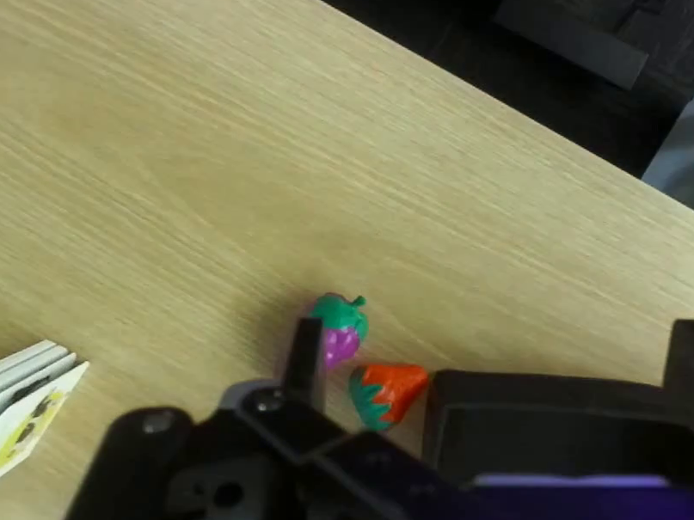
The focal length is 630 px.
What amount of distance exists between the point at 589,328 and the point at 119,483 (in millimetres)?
371

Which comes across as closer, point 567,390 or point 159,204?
point 567,390

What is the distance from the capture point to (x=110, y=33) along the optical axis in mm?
419

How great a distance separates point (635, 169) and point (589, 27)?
11.04 inches

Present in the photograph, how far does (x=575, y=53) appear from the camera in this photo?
1038 mm

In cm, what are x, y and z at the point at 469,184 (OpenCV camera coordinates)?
(8.0, -4.9, 40.7)

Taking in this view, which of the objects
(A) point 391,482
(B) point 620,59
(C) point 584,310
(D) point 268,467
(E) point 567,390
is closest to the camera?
(A) point 391,482

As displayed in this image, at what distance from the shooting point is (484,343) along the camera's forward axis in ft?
1.374

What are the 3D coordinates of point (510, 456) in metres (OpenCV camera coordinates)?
(0.111, 0.134, 0.421)

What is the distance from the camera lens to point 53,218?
1.436 ft

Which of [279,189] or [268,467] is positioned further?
[279,189]

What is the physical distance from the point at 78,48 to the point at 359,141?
19.2cm

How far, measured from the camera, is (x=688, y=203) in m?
0.890

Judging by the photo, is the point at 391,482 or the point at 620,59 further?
the point at 620,59

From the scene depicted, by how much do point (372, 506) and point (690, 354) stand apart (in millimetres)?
100

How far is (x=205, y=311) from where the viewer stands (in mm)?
435

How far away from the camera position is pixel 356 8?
116.6cm

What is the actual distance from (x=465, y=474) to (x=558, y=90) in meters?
0.907

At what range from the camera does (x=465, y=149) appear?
0.404 meters

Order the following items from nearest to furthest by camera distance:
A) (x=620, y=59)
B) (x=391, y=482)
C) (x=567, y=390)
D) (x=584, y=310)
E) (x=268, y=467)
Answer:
(x=391, y=482) < (x=268, y=467) < (x=567, y=390) < (x=584, y=310) < (x=620, y=59)

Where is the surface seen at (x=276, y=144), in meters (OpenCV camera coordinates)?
(-0.046, -0.075, 0.416)

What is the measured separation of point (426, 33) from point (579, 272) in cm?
86.1

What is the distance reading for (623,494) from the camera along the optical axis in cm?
9.2
